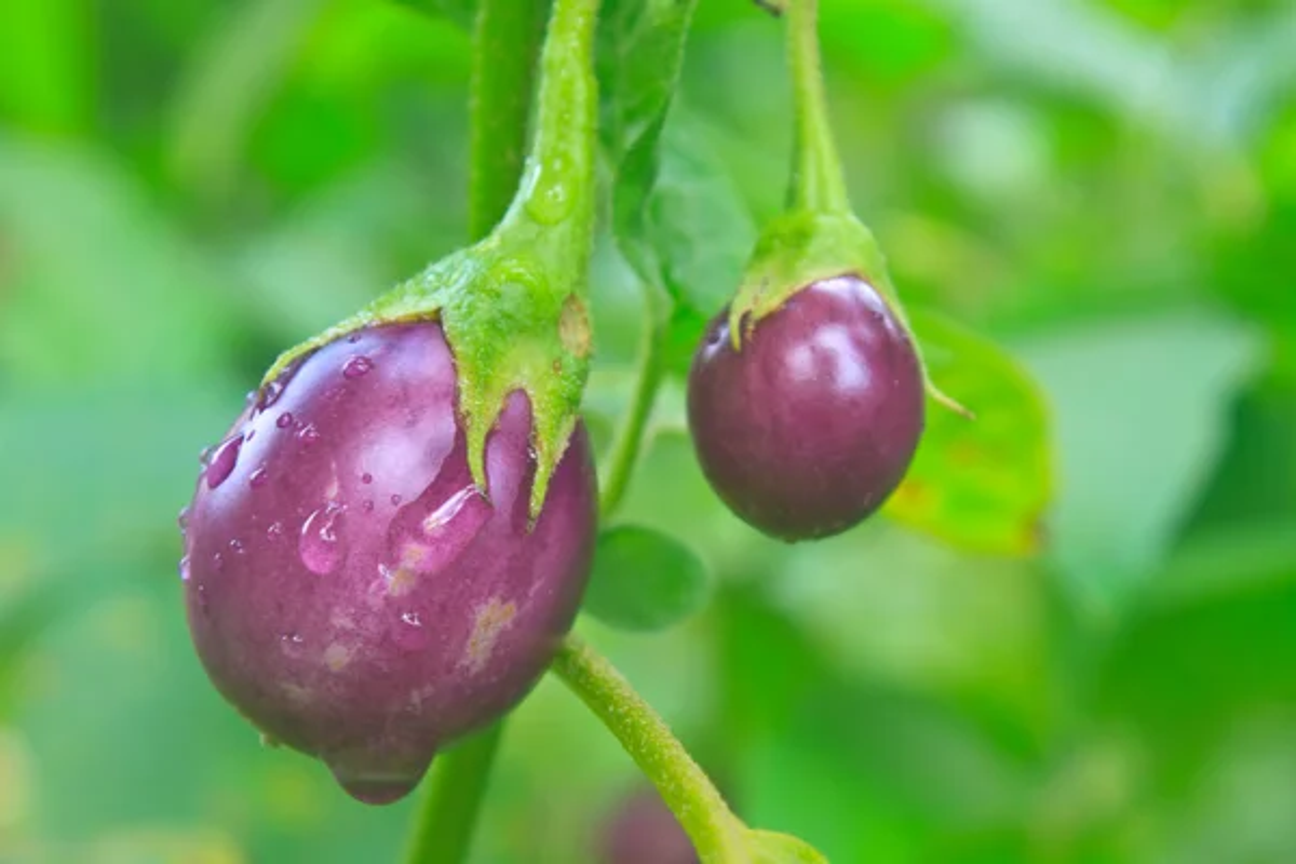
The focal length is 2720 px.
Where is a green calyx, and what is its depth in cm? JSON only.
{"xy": [804, 264], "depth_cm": 30.2}
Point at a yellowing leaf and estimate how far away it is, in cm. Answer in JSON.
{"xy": [977, 450], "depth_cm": 40.2}
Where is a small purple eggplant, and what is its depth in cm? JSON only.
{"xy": [808, 409], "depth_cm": 29.1}
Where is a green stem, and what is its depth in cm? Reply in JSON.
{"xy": [633, 420], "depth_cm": 33.1}
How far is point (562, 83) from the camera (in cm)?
29.3
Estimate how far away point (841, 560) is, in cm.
60.9
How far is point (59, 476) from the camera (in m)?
0.561
